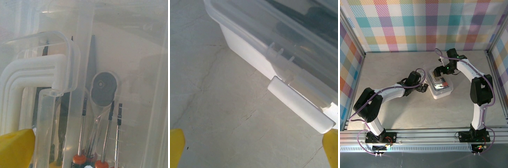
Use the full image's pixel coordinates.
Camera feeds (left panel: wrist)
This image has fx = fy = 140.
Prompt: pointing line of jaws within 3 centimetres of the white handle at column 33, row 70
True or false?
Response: false

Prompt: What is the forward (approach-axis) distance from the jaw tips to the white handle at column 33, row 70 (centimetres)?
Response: 1.5 centimetres

